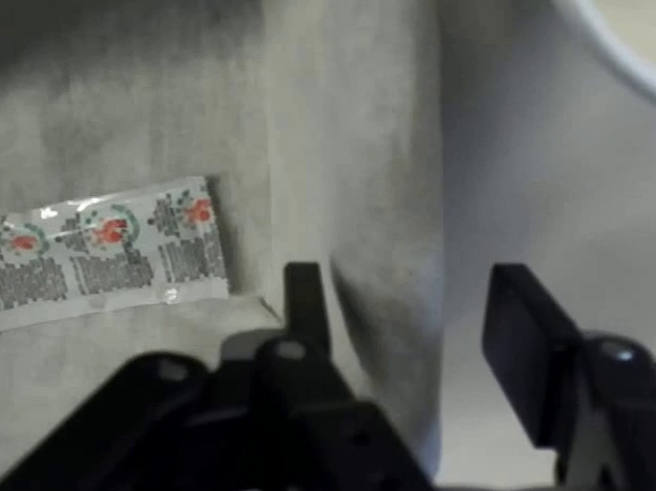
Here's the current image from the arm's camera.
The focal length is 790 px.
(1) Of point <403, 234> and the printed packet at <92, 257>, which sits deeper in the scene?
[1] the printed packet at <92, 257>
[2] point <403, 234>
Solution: 1
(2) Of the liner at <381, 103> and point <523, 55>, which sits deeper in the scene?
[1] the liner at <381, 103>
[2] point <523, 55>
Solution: 2
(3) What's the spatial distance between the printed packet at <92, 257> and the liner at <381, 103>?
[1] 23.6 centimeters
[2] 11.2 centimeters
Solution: 2
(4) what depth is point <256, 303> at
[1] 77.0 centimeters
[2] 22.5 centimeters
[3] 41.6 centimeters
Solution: 2
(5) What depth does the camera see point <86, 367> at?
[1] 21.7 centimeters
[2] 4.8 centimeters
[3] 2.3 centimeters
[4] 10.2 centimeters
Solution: 1
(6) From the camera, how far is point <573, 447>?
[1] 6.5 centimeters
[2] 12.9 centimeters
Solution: 2
